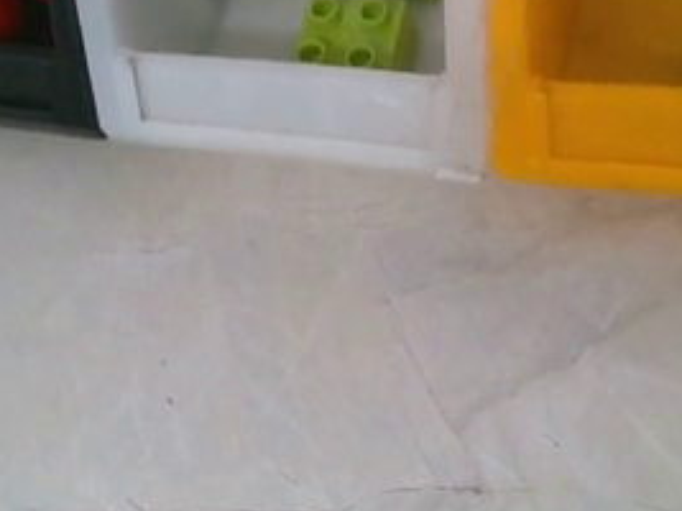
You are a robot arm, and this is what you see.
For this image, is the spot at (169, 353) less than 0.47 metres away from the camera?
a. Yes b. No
a.

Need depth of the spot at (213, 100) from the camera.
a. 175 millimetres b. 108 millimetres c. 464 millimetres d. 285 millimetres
d.

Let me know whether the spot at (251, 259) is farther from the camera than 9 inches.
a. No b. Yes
b.

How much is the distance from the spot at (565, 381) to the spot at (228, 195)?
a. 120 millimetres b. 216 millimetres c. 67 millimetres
a.

